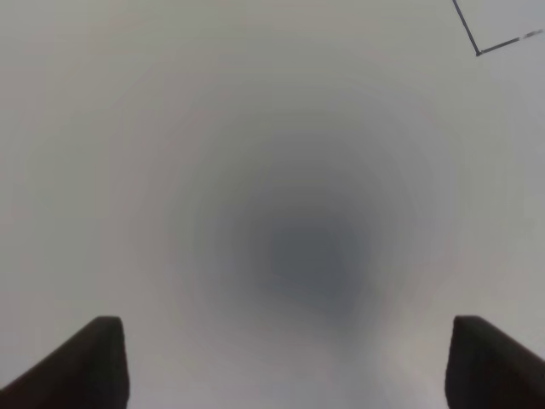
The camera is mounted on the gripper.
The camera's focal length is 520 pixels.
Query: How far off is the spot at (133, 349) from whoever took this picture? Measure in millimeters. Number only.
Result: 449
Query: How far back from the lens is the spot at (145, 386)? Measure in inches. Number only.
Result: 17.4
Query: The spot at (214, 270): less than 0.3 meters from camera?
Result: no
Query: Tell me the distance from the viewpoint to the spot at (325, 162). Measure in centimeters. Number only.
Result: 45.2
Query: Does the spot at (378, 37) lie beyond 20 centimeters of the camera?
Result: yes
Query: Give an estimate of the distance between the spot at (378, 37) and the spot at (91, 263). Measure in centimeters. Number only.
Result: 32.5
